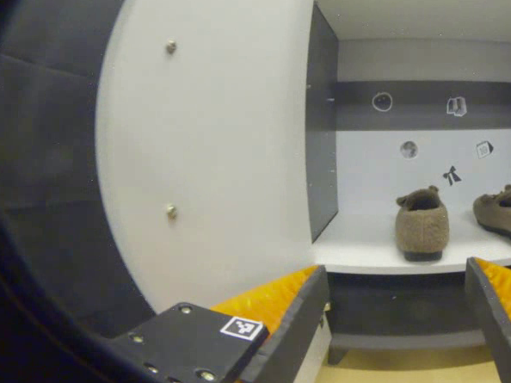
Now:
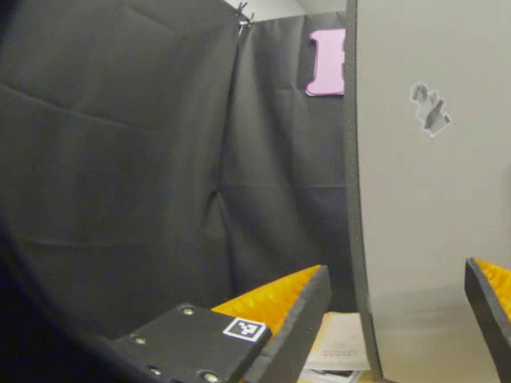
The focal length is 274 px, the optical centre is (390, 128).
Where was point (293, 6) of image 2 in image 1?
out of view
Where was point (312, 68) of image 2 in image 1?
hidden
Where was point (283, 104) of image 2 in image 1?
hidden
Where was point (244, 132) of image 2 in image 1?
hidden
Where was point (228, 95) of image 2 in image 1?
hidden
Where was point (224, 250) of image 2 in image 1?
hidden
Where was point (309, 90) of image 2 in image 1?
hidden
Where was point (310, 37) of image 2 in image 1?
out of view
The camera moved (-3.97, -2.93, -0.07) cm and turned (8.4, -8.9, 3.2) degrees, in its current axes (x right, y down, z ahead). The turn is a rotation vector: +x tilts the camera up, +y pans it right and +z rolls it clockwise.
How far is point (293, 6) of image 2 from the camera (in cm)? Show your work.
Same point in image 1: out of view, so can't triangulate
Depth ≈ 242.2 cm
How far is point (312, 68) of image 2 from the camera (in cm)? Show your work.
Same point in image 1: hidden, so can't triangulate
Depth ≈ 105.3 cm
